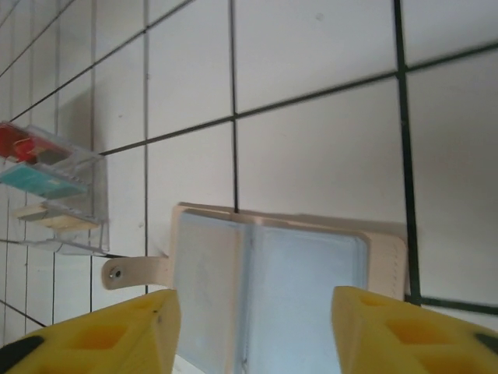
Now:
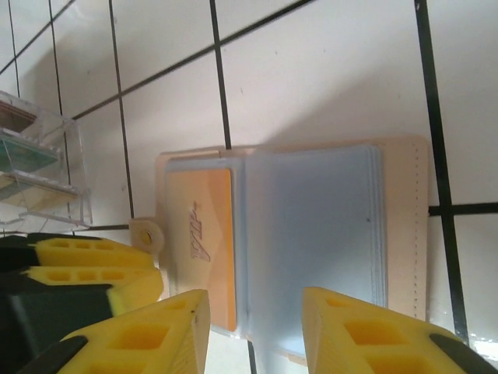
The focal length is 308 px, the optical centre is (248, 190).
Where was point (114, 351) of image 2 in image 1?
on the gripper
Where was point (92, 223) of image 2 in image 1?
[109, 251]
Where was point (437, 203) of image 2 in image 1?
[408, 292]
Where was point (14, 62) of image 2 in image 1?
[55, 93]
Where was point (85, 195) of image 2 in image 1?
[105, 225]
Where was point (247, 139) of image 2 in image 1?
[254, 206]
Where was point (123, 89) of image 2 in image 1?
[149, 137]
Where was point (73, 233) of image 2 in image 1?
[91, 257]
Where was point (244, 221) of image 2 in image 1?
[244, 278]
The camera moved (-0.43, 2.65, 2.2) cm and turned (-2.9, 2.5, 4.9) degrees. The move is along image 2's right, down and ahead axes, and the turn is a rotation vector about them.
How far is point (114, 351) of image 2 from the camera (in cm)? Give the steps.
In image 1: it moves with the camera, so can't triangulate
Depth by eye ~ 5.9 cm
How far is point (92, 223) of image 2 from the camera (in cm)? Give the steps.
In image 1: (109, 251)
Lens distortion: small
Corrected for the turn = (109, 251) rotated by (2.9, -2.5, -4.9) degrees = (99, 248)
Shift in y = 248 - 223 = 25 px
Pixels from centre = 248 - 190 = 58 px
Depth = (focal length * move down - pixels from centre * move ahead) / shift = (308 * 2.65 - 58 * 2.2) / 25 = (816.2 - 127.6) / 25 = 688.6 / 25 = 27.5 cm
